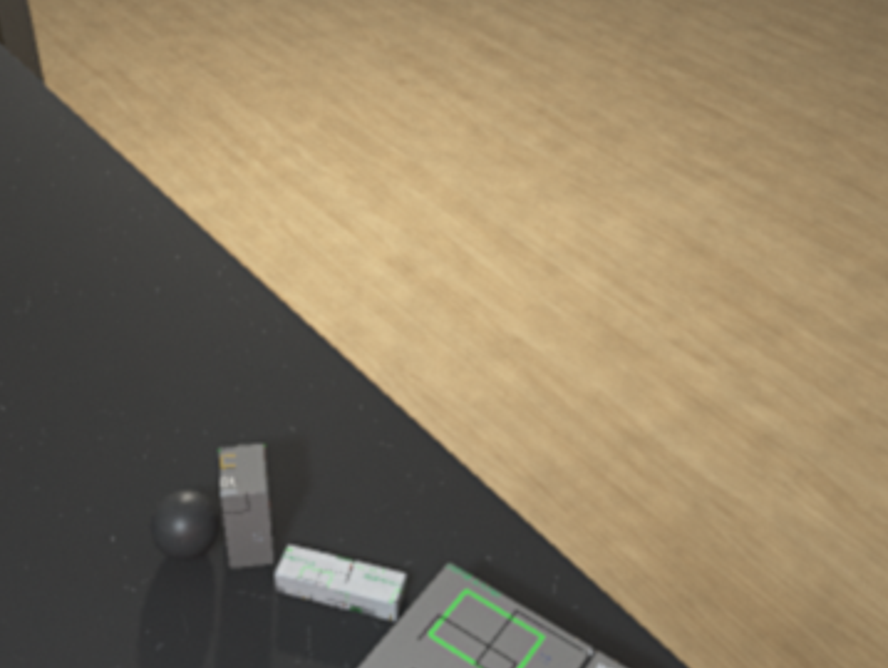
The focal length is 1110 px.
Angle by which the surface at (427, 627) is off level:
0 degrees
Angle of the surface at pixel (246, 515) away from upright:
0 degrees
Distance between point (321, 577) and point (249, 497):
3in
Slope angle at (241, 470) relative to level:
0 degrees
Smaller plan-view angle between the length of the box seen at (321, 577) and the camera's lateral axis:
14 degrees
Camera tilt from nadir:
49 degrees
